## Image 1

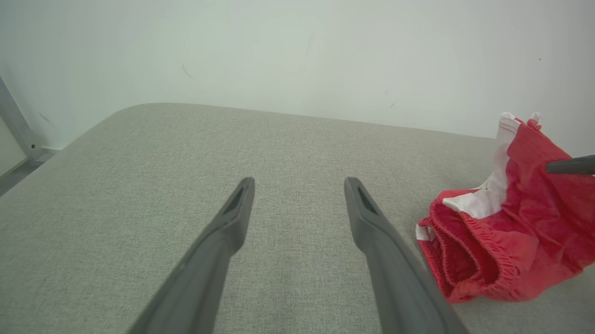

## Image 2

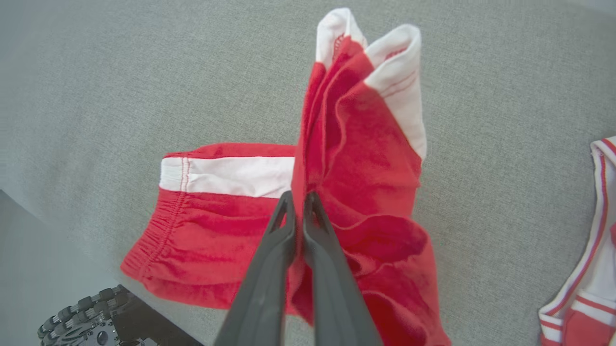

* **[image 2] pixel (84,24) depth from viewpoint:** 29.9 cm
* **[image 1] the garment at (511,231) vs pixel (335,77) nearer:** the garment at (511,231)
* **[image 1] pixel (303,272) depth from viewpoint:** 20.2 cm
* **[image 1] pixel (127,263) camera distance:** 19.0 cm
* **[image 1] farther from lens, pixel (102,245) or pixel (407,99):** pixel (407,99)
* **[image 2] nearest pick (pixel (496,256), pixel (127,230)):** pixel (496,256)
